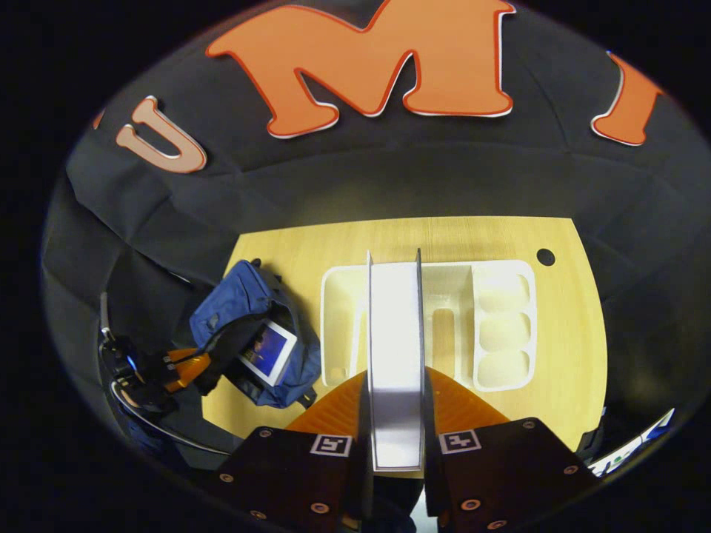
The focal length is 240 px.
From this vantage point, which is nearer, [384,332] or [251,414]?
[384,332]

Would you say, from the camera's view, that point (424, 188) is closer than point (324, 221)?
Yes

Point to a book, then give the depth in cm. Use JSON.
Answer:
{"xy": [394, 355], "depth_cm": 11.8}

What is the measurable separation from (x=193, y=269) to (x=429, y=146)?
83.2 centimetres

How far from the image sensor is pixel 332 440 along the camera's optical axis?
0.064 metres

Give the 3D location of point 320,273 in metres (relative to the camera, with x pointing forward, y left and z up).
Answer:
(0.624, 0.094, -0.021)

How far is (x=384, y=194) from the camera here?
494 millimetres

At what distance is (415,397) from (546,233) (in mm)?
622

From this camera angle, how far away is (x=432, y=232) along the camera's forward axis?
0.577 m

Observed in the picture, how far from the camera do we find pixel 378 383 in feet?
0.379

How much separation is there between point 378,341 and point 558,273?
564mm

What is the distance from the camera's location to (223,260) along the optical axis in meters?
0.743

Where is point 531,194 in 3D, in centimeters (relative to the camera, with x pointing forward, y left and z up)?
(38.6, -37.3, 18.5)

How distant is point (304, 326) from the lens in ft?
1.827

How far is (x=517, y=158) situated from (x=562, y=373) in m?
0.522

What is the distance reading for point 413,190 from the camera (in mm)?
462

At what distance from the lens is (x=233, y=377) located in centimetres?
51.3

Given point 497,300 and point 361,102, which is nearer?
point 361,102
